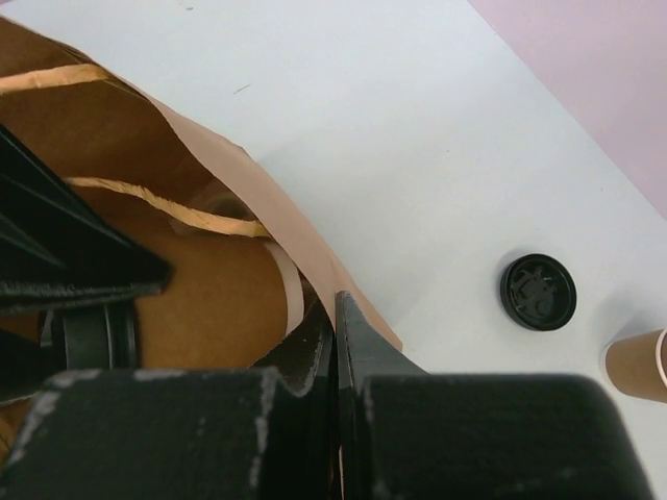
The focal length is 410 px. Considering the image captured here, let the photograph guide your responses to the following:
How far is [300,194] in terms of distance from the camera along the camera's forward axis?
49.1cm

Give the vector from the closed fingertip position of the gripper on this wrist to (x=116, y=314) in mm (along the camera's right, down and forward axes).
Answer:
(-78, 8, 2)

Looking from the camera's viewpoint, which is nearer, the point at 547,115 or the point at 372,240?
the point at 372,240

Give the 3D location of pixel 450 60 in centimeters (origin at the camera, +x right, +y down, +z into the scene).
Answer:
(16.9, -26.8, 59.2)

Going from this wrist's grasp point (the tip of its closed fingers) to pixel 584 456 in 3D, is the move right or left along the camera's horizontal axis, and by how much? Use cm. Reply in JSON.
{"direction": "right", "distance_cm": 2.1}

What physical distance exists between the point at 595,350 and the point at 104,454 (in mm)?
583

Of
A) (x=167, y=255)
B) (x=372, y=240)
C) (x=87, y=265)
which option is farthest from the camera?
(x=372, y=240)

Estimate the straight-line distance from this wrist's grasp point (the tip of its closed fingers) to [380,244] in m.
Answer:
0.34

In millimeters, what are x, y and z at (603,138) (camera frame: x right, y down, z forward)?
(385, -155, 579)

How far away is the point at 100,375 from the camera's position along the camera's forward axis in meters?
0.04

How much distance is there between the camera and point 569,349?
19.26 inches

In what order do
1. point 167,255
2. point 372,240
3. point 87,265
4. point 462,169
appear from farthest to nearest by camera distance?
point 462,169
point 372,240
point 167,255
point 87,265

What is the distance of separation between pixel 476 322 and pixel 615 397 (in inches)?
7.43

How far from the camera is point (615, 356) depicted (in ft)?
1.56

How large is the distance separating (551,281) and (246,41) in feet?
1.62

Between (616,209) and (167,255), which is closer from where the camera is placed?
(167,255)

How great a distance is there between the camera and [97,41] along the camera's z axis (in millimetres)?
507

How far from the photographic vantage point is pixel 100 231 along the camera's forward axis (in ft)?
0.51

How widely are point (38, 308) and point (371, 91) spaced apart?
0.50m

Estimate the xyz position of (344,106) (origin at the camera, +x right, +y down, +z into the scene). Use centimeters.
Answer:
(1.4, -18.3, 53.7)

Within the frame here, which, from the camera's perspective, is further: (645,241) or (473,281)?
(645,241)

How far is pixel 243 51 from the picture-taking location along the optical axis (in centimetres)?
53.7

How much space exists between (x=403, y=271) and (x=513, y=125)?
278 mm

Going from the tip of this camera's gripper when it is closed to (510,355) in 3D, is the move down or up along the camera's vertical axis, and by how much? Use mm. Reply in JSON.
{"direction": "down", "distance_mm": 109}

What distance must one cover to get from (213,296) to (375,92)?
0.46 metres

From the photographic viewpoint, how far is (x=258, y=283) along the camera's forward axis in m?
0.18

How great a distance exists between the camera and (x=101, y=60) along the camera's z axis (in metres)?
0.50
